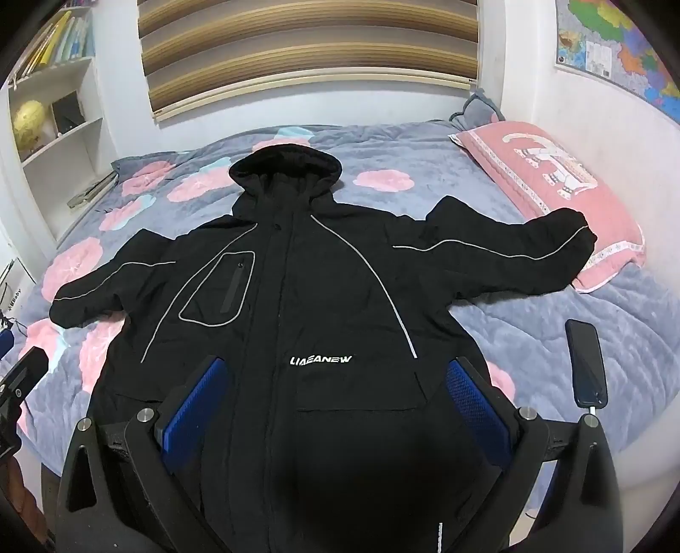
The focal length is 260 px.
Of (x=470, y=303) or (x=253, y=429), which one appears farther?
(x=470, y=303)

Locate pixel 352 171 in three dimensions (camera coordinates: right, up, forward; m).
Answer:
(0.040, 0.314, 0.692)

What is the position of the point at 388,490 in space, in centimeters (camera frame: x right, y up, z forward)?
(4.6, -19.3, 18.6)

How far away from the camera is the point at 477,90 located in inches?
28.95

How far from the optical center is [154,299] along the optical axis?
37.0 centimetres

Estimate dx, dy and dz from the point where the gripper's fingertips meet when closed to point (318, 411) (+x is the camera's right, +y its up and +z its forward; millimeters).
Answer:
(-23, -96, 120)

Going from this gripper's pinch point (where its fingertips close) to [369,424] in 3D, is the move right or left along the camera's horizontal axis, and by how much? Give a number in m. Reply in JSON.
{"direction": "right", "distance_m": 0.030}

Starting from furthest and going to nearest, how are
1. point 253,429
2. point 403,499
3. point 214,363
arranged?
1. point 253,429
2. point 403,499
3. point 214,363

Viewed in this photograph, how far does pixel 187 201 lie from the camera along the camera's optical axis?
63.4cm

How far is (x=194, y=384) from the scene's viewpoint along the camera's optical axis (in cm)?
8.2

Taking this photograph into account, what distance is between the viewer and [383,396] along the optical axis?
0.846 ft

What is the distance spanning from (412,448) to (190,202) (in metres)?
0.751

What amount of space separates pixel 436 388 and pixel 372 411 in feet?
0.241

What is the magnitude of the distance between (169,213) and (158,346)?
1.521ft

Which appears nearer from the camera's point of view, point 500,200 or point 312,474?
point 312,474

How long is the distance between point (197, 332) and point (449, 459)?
354 millimetres

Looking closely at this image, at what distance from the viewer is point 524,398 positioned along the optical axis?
24.2cm

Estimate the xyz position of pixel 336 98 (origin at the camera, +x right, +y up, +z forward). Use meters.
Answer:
(-0.010, 0.736, 0.857)

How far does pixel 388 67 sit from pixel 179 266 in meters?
0.988

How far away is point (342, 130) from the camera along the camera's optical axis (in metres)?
0.889

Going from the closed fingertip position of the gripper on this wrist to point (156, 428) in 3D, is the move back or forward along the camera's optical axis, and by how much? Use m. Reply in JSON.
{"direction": "back", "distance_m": 0.072}

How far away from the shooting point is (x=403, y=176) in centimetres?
65.7

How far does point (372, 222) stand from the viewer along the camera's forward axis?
489 mm

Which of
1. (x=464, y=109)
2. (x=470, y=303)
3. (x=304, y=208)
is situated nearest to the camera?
(x=470, y=303)

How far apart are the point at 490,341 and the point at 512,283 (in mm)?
114

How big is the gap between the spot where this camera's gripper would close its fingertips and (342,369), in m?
0.169

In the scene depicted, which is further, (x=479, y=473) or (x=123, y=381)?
(x=123, y=381)
